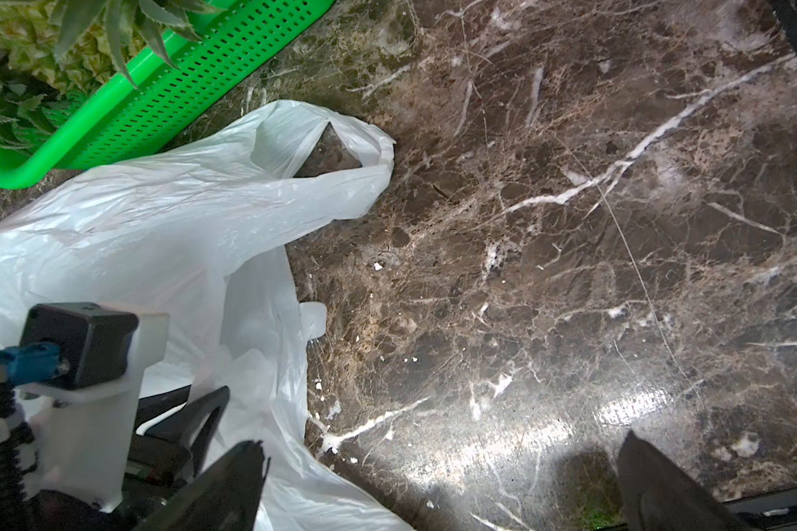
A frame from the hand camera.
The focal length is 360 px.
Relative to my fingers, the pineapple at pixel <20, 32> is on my left.
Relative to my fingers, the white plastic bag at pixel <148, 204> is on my left.
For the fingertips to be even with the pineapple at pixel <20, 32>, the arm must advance 0.243 m.
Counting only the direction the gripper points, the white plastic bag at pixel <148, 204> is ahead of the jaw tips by 0.183 m.
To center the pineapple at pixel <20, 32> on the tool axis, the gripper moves 0.315 m left and 0.109 m up.
